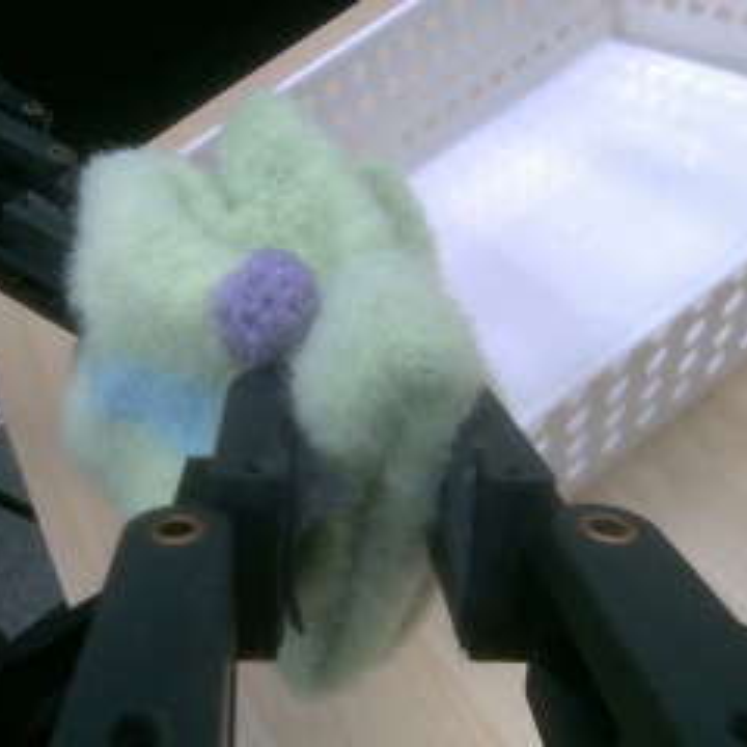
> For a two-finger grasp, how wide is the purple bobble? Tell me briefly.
It's about 15 mm across.
